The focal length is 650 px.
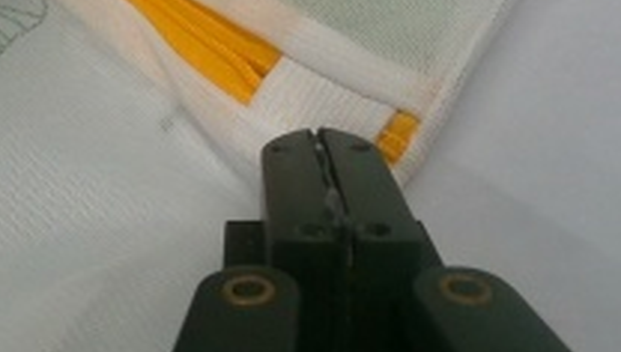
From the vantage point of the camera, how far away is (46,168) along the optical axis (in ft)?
0.348

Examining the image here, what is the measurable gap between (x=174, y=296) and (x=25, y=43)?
0.075 meters

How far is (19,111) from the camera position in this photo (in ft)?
0.415

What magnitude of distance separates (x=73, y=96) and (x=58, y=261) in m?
0.037

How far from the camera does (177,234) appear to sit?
0.323 ft

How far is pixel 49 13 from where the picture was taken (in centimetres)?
13.6

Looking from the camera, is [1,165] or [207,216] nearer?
[207,216]

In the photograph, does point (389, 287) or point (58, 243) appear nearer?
point (389, 287)

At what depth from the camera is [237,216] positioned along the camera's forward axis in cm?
9.9

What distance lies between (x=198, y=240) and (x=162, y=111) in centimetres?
2.6

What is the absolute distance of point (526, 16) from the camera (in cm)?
11.8

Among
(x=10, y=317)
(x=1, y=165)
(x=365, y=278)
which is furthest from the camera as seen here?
(x=1, y=165)

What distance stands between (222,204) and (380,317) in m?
0.036

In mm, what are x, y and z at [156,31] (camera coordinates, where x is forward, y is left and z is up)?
(126, 31, 29)

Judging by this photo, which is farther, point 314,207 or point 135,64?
point 135,64

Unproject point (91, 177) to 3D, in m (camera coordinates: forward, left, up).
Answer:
(0.103, 0.036, 0.000)

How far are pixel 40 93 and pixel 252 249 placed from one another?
0.069 meters

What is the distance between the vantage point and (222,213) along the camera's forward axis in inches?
3.90

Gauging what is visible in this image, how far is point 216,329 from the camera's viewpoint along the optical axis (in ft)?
0.199

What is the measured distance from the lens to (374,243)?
0.236ft

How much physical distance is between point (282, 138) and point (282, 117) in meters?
0.012

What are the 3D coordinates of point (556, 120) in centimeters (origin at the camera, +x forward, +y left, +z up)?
(11.1, -4.1, 0.9)

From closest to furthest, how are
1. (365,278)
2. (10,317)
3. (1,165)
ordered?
(365,278)
(10,317)
(1,165)
